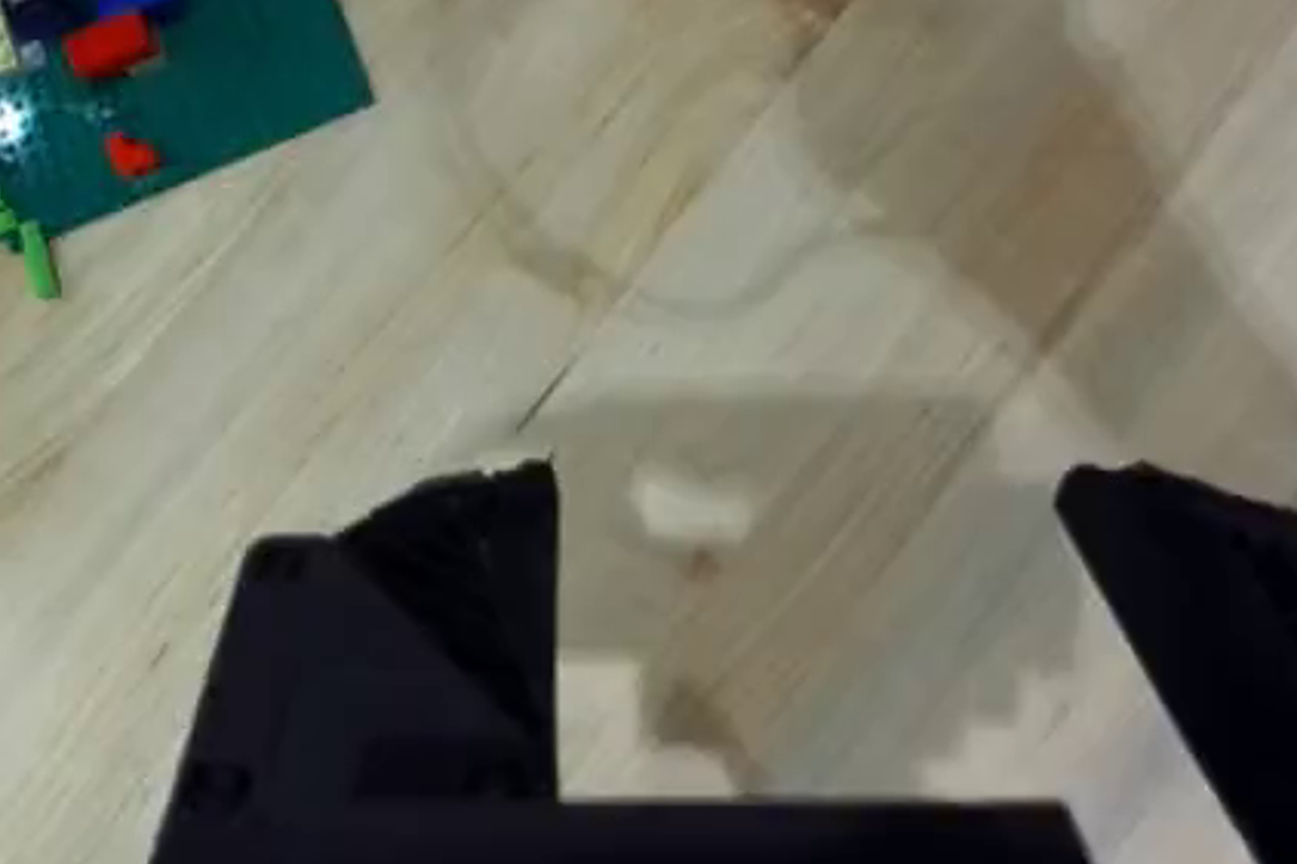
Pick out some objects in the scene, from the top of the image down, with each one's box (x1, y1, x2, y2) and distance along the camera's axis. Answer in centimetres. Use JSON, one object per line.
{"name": "red lego brick", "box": [61, 12, 157, 80], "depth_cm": 43.9}
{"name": "red lego brick", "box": [104, 132, 160, 178], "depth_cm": 44.3}
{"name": "bright green lego brick", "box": [18, 221, 61, 298], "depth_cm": 44.9}

